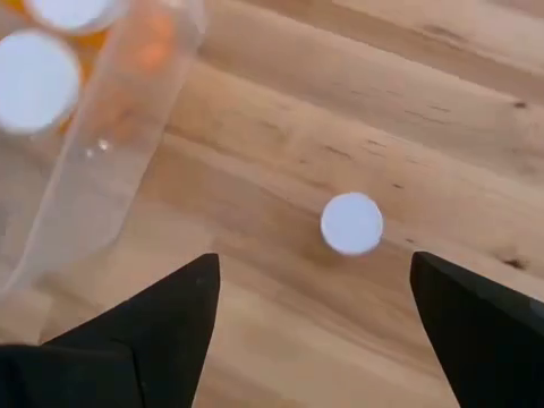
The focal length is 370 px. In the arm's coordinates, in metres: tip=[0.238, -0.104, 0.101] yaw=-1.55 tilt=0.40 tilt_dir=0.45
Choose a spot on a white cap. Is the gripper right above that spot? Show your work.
White cap: at (351, 220)
Spot straight below the gripper: (331, 244)
Gap right in the picture ≈ 0.008 m
Gap up in the picture ≈ 0.011 m
Picture right, in the arm's axes = (cos(yaw), sin(yaw)) = (cos(-1.55), sin(-1.55)) = (0.021, -1.000)
Picture up, in the arm's axes = (-sin(yaw), cos(yaw)) = (1.000, 0.021)
Move = gap right · picture right + gap up · picture up = 0.008 · (0.021, -1.000) + 0.011 · (1.000, 0.021) = (0.011, -0.008) m
New position = tip + move = (0.238, -0.104) + (0.011, -0.008) = (0.249, -0.112) m
Distance to move = √(0.011² + (-0.008)²) = 0.014 m
Lined up (within 0.02 m)? 0.014 < 0.02, so yes
